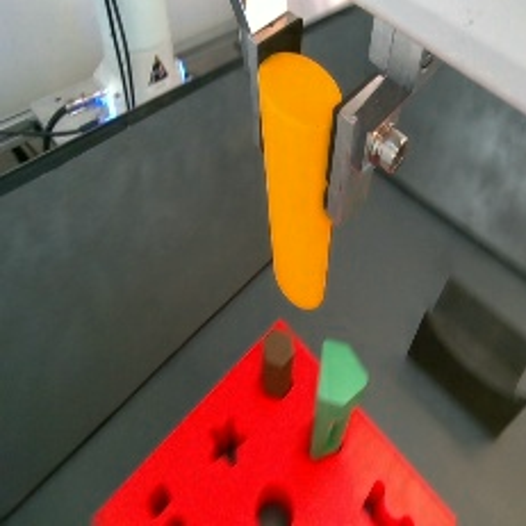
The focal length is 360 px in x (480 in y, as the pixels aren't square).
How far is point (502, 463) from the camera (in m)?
0.398
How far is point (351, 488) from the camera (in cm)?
33.1
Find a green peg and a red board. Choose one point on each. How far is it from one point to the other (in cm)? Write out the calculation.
Green peg: pixel (342, 379), depth ≈ 28.0 cm
Red board: pixel (242, 449), depth ≈ 34.6 cm
Offset in the image plane ≈ 11.2 cm
Depth offset = 34.6 - 28.0 = 6.6 cm
Total distance = √(offset in the image plane² + depth offset²) = √(11.2² + 6.6²) = 13.0 cm
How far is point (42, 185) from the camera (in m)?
0.370
